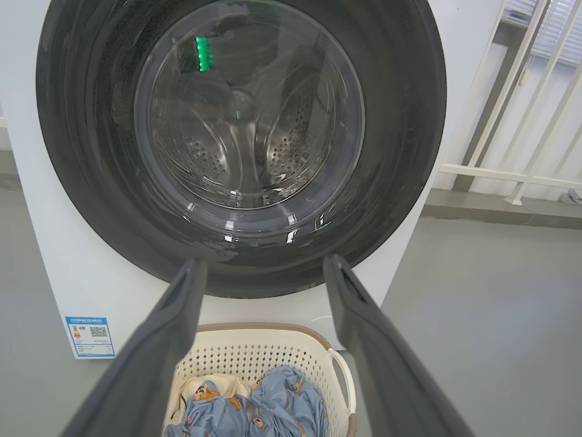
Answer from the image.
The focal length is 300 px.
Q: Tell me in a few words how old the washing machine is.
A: Can't tell from the photo.
Q: What distance is there between the surface at (x=220, y=325) and the surface at (x=507, y=82) in cm?
A: 155.3
Q: Any idea how far the door at (x=86, y=152) is from the surface at (x=566, y=213) in cm?
A: 211.2
Q: Looking at this photo, is the door at (x=86, y=152) farther from the camera than the surface at (x=507, y=82)? True or false?
A: False.
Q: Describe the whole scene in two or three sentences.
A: A white front-loading washing machine with a large dark round door stands on a grey floor, and its door is closed. Below it, a cream-coloured perforated basket holds blue patterned fabric, with two dark gripper fingers reaching in from the bottom of the view. White railings are visible on the right.
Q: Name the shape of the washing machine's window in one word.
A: Round
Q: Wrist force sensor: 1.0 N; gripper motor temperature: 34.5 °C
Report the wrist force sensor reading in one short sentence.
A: The wrist force sensor reads 1.0 N.
